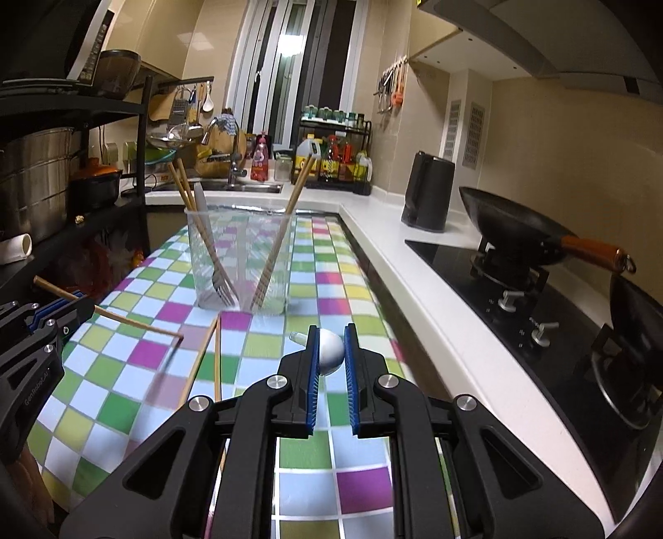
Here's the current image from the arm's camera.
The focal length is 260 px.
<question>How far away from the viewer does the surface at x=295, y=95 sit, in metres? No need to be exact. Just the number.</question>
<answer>1.29</answer>
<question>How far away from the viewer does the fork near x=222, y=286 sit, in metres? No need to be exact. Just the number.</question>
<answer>0.35</answer>
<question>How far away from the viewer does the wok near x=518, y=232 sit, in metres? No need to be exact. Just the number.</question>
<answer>0.37</answer>
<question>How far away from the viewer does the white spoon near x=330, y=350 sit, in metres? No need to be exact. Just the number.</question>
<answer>0.12</answer>
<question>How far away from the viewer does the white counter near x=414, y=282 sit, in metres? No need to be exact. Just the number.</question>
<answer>0.42</answer>
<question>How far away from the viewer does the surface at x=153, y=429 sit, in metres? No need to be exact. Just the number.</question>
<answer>0.17</answer>
